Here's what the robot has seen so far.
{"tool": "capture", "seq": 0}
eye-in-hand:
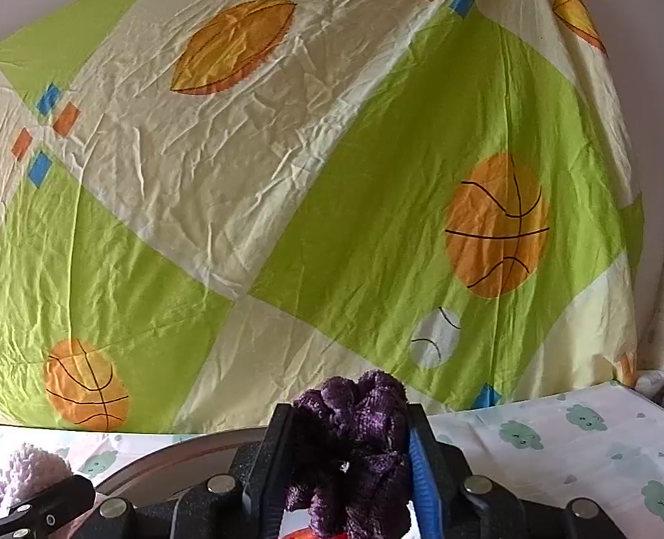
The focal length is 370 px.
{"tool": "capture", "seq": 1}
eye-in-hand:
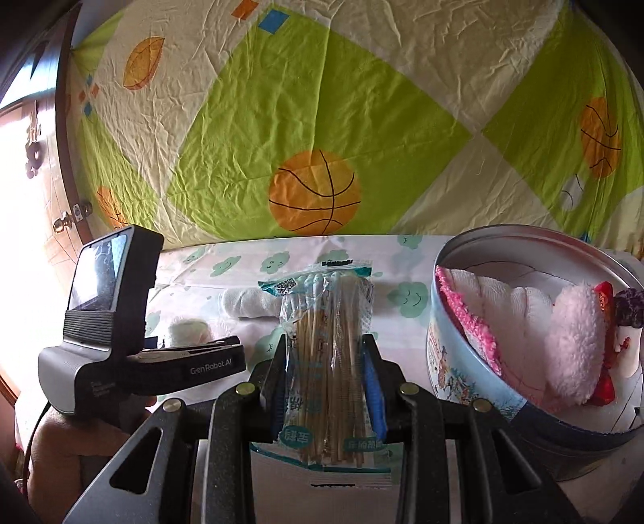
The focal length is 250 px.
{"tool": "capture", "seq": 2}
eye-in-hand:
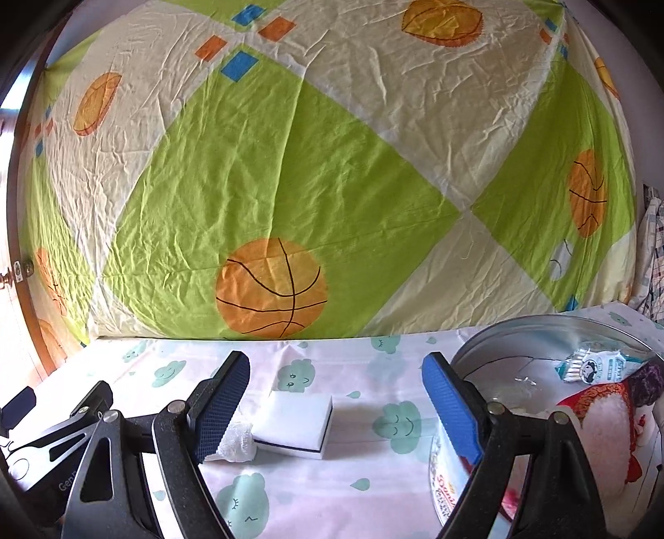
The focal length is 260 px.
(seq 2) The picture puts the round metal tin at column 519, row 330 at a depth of 22.3 cm.
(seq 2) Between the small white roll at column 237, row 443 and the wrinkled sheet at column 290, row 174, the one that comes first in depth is the small white roll.
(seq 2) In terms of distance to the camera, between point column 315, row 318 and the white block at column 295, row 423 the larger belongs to point column 315, row 318.
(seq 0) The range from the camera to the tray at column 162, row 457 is 26.4 cm.
